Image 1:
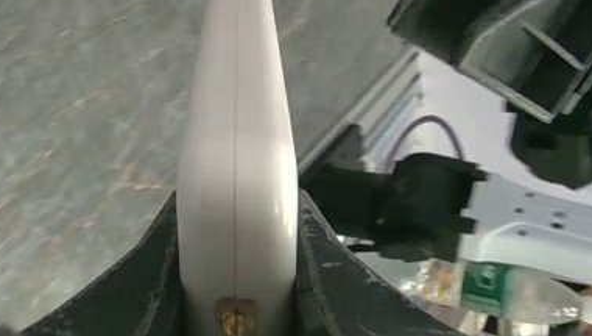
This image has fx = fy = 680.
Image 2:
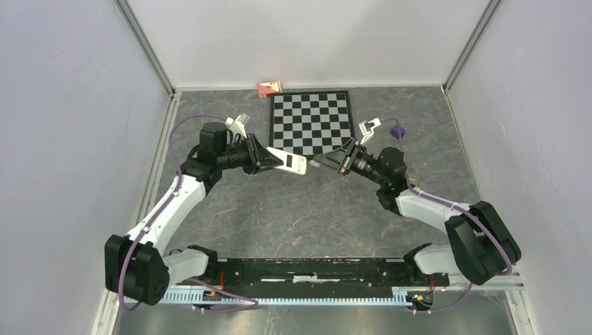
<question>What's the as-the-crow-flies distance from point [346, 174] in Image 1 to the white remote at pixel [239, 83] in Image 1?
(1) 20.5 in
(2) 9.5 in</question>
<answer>1</answer>
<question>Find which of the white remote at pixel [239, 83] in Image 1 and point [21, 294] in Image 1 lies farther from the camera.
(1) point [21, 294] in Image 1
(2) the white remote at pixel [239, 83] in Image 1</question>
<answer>1</answer>
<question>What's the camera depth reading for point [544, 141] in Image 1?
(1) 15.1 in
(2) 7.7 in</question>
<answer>1</answer>
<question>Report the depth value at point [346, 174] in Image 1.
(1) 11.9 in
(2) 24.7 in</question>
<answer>2</answer>
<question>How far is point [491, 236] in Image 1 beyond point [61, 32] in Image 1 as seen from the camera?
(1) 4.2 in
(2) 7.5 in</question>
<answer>2</answer>
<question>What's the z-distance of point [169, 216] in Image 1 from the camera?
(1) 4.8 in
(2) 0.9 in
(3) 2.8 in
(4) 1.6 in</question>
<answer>1</answer>
